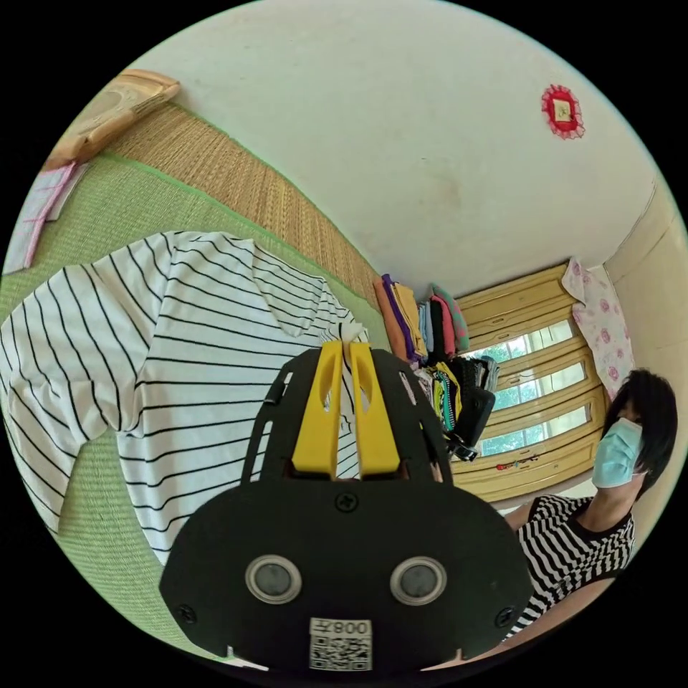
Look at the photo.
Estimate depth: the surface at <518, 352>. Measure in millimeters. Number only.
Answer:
1695
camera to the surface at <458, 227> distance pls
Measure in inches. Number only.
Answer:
39.5
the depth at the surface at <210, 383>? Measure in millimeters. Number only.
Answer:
268
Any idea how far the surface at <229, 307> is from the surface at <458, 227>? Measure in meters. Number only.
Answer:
1.326
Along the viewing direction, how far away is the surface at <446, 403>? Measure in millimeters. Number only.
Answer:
1100
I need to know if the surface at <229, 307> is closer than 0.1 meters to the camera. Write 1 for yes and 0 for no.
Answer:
0
